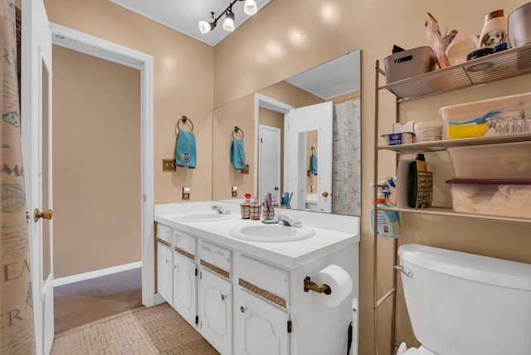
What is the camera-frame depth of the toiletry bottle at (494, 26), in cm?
87.9
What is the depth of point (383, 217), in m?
1.19
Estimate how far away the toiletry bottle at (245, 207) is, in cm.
198.5
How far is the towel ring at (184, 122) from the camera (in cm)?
243.6
